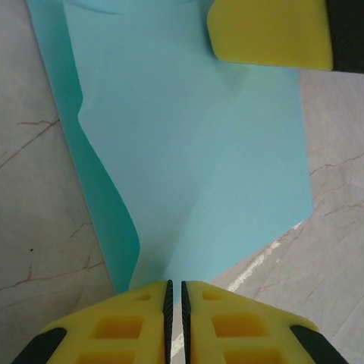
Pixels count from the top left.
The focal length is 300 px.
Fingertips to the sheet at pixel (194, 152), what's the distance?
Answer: 0.046 m
